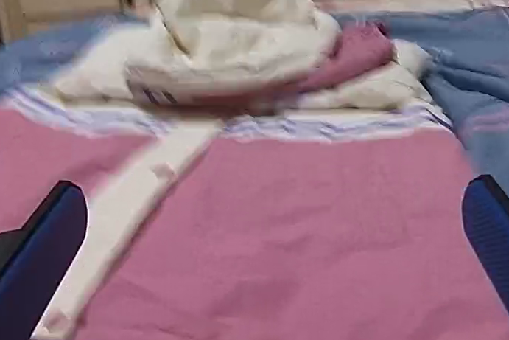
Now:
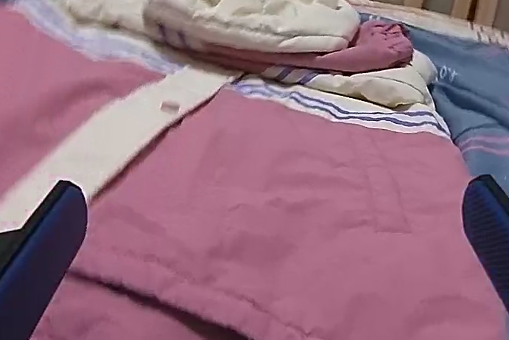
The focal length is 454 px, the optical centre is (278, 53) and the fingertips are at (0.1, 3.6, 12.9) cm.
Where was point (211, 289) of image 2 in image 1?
out of view
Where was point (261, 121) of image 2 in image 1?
[252, 163]
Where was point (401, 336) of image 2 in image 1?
out of view
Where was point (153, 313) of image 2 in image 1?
out of view
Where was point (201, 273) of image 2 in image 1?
[205, 332]
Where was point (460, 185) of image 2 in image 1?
[460, 183]
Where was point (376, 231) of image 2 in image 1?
[377, 249]
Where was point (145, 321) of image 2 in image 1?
out of view
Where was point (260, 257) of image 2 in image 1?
[262, 303]
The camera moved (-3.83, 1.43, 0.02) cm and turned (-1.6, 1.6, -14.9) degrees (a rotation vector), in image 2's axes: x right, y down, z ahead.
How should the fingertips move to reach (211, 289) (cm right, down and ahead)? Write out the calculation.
Same point in image 1: out of view, so can't triangulate
Depth by eye: about 18.0 cm
Right of the camera: about -3.0 cm
Down from the camera: about 10.4 cm
From the fingertips = (right, down, depth) - fingertips = (-3.0, 10.4, 18.0) - (0.1, 3.6, 12.9) = (-3.1, 6.8, 5.1) cm
If I closed now, would that point be between the fingertips? no
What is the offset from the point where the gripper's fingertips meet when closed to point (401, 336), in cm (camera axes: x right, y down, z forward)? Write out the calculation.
Same point in image 1: out of view, so can't triangulate
Depth by eye: about 18.0 cm
Right of the camera: about 5.8 cm
Down from the camera: about 13.5 cm
From the fingertips = (right, down, depth) - fingertips = (5.8, 13.5, 18.0) - (0.1, 3.6, 12.9) = (5.7, 9.9, 5.1) cm
If I closed now, would that point be between the fingertips? no
